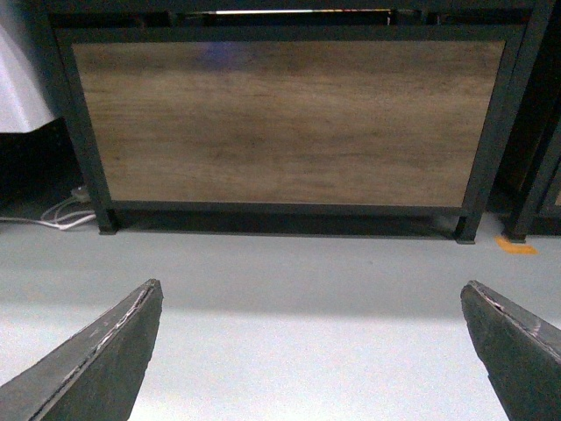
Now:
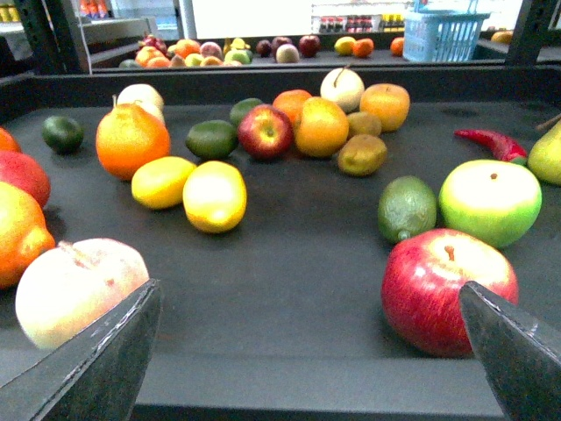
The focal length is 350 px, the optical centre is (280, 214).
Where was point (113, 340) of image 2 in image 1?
on the gripper
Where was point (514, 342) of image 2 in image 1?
on the gripper
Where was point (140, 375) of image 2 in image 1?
on the gripper
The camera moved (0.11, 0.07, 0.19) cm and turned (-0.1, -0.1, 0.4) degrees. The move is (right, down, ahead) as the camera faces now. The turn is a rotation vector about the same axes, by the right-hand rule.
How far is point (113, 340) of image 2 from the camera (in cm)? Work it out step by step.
Match in image 1: it moves with the camera, so can't triangulate
Estimated depth ~ 7.5 cm
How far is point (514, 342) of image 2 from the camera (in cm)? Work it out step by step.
Match in image 1: it moves with the camera, so can't triangulate
Estimated depth ~ 8.0 cm
